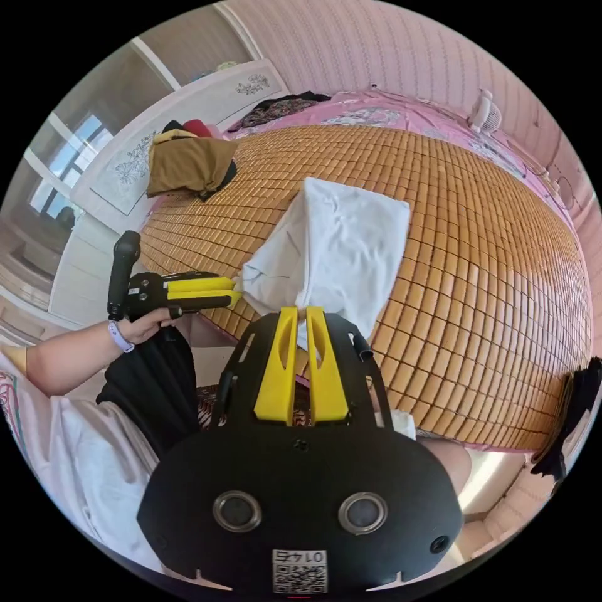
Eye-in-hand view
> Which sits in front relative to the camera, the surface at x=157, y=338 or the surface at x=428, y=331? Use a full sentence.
For the surface at x=157, y=338 versus the surface at x=428, y=331, closer to the camera is the surface at x=428, y=331.
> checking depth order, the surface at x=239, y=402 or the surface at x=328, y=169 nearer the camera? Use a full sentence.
Between the surface at x=239, y=402 and the surface at x=328, y=169, the lens is nearest to the surface at x=239, y=402.
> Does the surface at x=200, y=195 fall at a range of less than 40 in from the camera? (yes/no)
Yes.
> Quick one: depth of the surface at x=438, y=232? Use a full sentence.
The surface at x=438, y=232 is at a depth of 8.9 in.
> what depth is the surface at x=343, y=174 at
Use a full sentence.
The distance between the lens and the surface at x=343, y=174 is 12.8 in.
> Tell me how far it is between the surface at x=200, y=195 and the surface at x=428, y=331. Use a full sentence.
The distance separating the surface at x=200, y=195 and the surface at x=428, y=331 is roughly 27.0 in.
